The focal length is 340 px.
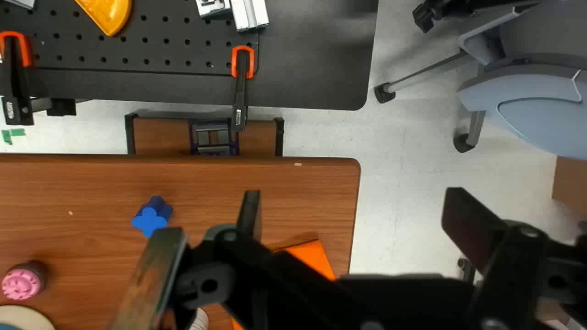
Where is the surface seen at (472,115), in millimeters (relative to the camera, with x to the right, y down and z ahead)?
(606, -174, 1153)

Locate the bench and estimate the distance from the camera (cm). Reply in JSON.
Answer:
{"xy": [101, 188], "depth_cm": 46.1}

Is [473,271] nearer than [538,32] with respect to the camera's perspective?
No

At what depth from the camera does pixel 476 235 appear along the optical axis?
13.3cm

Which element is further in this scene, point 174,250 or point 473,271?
point 473,271

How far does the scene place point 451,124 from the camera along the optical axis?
1.312 metres

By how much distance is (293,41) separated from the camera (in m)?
0.446

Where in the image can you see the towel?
(312,257)

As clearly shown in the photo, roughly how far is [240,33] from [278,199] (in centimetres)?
23.3

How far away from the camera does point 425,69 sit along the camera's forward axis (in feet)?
3.656

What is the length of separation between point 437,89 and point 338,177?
0.950m

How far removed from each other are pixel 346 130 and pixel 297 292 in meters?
1.215

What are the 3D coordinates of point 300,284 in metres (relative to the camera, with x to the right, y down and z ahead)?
(0.001, 0.030, 0.085)

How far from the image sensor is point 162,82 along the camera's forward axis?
43.8 centimetres

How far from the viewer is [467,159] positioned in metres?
1.364

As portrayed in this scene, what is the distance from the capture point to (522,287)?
8.3 centimetres

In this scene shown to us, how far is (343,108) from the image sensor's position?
484 mm

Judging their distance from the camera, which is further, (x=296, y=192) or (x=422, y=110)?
(x=422, y=110)

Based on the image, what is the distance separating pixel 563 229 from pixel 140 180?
5.909 ft
